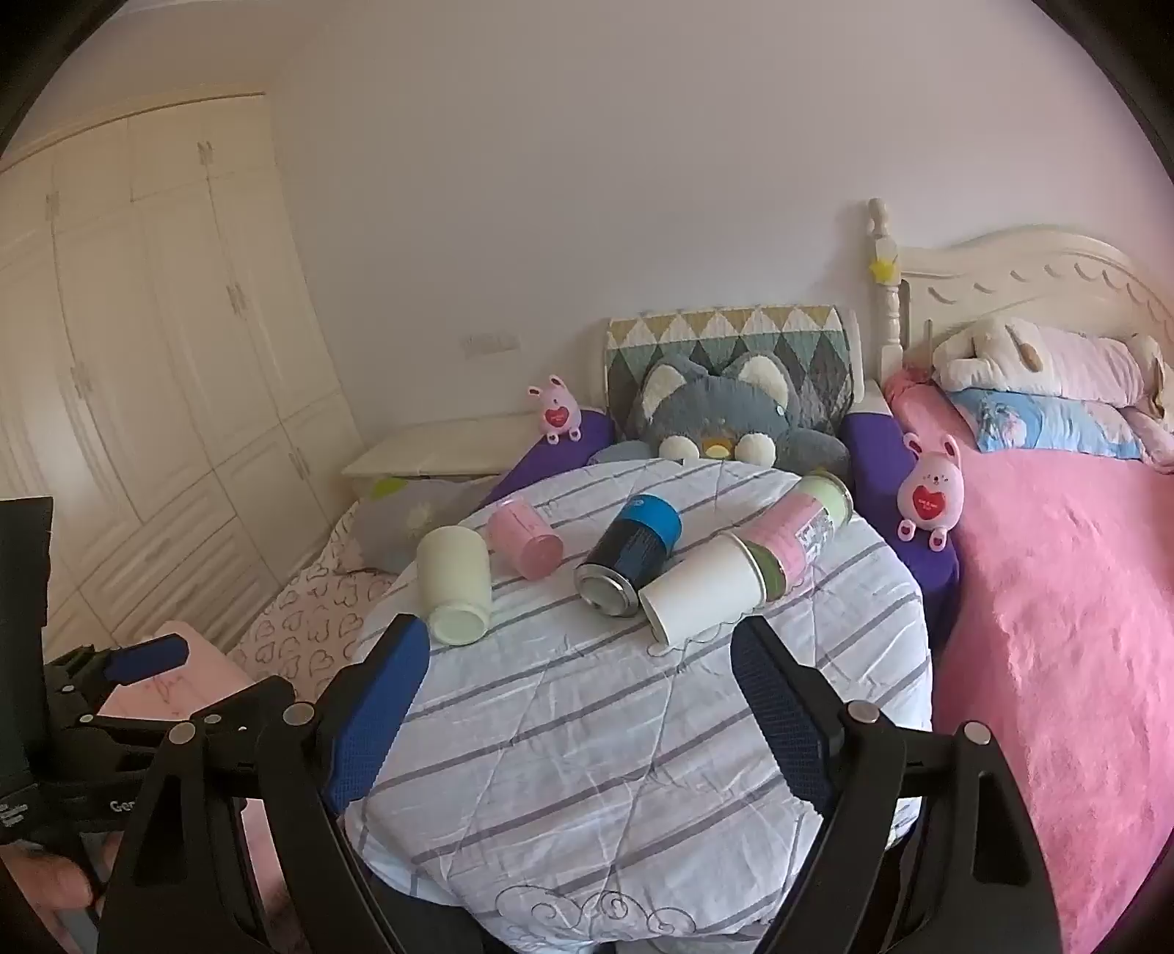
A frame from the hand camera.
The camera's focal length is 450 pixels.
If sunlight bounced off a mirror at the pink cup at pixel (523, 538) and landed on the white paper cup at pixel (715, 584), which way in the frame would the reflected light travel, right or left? right
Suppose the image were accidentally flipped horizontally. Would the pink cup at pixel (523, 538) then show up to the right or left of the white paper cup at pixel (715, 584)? right
